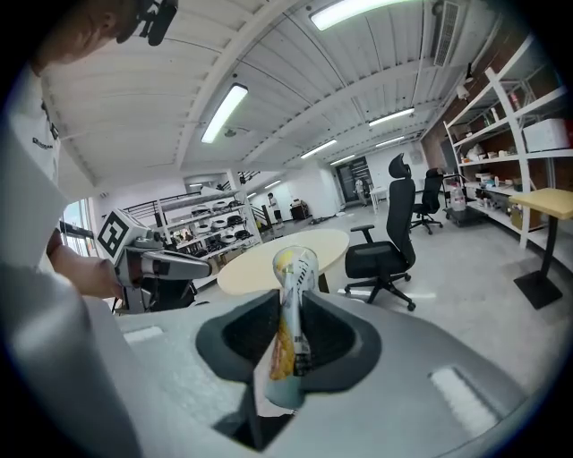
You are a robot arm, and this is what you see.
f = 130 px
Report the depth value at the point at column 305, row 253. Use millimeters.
122 mm
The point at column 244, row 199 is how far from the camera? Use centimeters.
322.1 cm
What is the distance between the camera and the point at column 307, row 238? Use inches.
43.7 in
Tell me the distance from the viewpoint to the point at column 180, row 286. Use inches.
6.7 in
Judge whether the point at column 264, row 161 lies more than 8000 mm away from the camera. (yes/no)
No
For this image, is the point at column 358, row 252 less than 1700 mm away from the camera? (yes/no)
Yes
